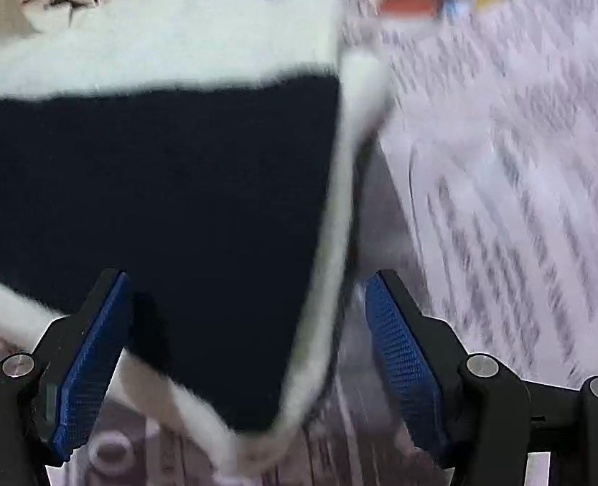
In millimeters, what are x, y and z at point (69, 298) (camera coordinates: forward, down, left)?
(132, 20, 74)

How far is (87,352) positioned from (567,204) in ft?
0.538

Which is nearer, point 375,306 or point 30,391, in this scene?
point 30,391

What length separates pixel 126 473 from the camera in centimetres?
13.2

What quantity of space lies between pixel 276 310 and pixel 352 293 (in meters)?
0.042

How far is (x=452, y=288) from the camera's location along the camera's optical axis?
162 millimetres

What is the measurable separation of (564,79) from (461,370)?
16.5 cm

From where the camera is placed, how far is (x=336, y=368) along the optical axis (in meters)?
0.153

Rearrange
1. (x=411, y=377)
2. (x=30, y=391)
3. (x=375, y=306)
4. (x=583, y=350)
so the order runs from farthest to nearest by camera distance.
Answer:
(x=583, y=350) → (x=375, y=306) → (x=411, y=377) → (x=30, y=391)

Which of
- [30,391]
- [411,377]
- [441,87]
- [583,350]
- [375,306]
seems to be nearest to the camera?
[30,391]

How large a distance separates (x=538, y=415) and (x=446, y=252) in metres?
0.097

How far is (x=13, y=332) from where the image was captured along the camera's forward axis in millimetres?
137

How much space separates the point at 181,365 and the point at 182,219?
4.7cm

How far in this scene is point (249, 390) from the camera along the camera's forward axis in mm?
121

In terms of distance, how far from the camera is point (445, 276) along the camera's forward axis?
0.537 feet

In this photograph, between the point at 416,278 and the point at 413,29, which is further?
the point at 413,29

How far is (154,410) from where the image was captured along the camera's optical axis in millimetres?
126

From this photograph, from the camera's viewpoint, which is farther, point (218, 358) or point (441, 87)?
point (441, 87)

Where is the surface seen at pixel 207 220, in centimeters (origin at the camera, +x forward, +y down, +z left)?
(14.1, -0.7, 2.9)

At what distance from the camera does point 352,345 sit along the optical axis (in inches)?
6.14

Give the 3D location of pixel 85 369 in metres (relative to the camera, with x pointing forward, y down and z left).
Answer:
(0.079, 0.027, 0.041)

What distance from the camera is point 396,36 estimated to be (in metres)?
0.207

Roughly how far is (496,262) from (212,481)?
127 millimetres
